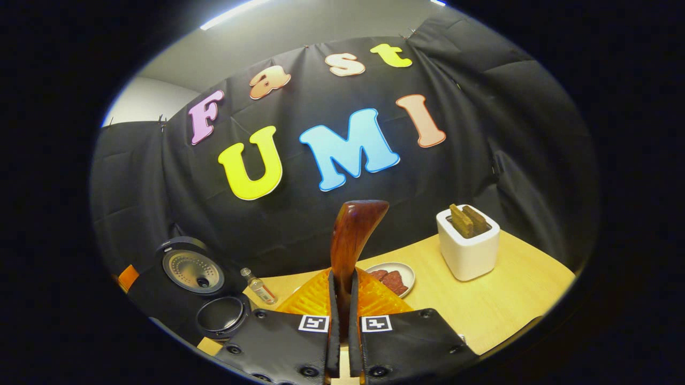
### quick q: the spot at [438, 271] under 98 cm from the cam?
yes

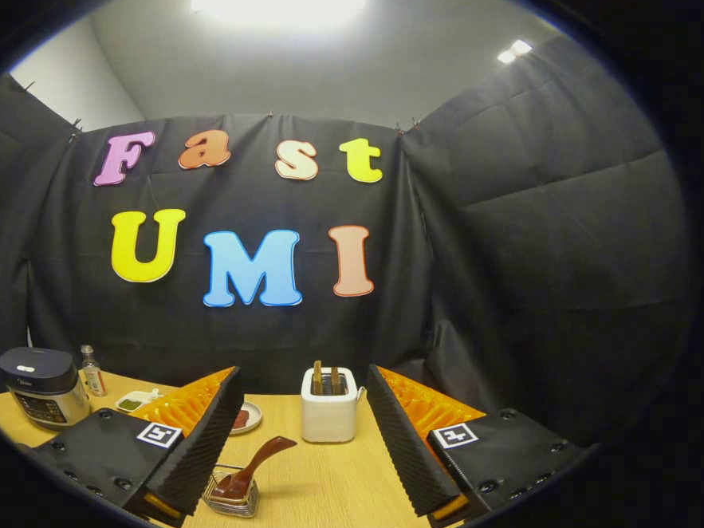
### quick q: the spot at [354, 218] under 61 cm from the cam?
no

